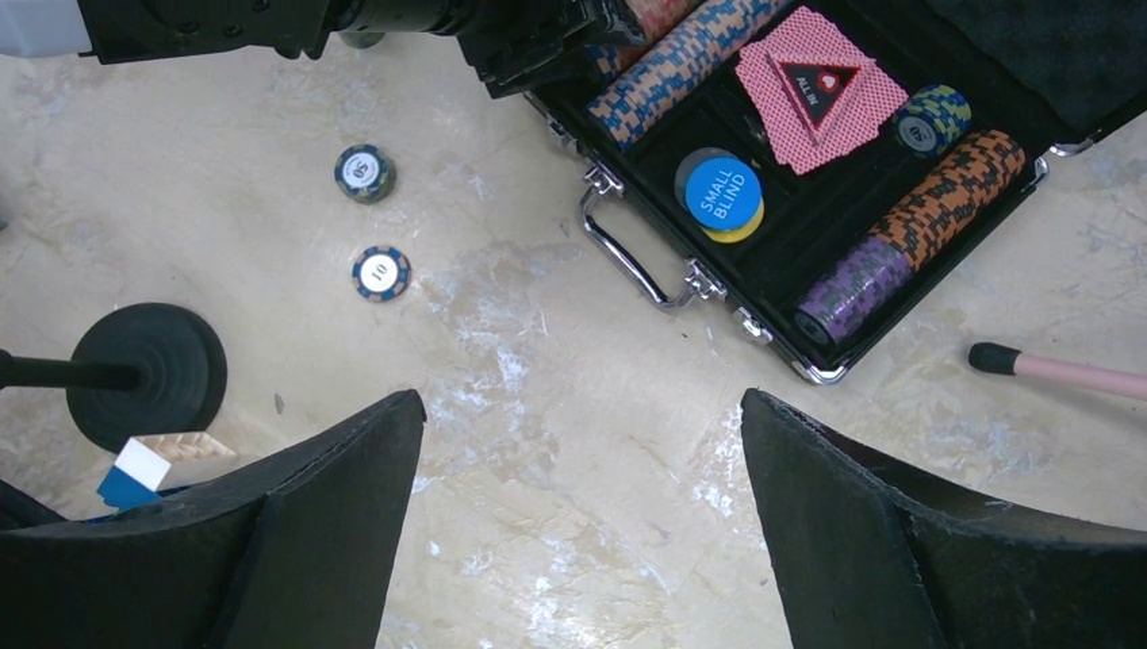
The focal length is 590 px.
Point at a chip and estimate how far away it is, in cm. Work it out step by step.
Position in the image: (380, 276)
Edge pixels: (352, 274), (410, 274)
Span in the image = 410 - 352 = 58 px
Physical span ≈ 4.2 cm
Distance from the camera = focal length * physical span / span in the image = 590 * 4.2 / 58 = 42.7 cm
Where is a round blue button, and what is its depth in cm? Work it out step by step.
Position in the image: (722, 189)
Edge pixels: (686, 194), (762, 194)
Span in the image = 762 - 686 = 76 px
Physical span ≈ 5.0 cm
Distance from the camera = focal length * physical span / span in the image = 590 * 5.0 / 76 = 38.8 cm
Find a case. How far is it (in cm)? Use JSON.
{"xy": [1040, 60], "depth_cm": 35.8}
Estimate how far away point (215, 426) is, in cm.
41.4
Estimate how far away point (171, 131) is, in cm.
44.5
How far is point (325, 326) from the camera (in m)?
0.419
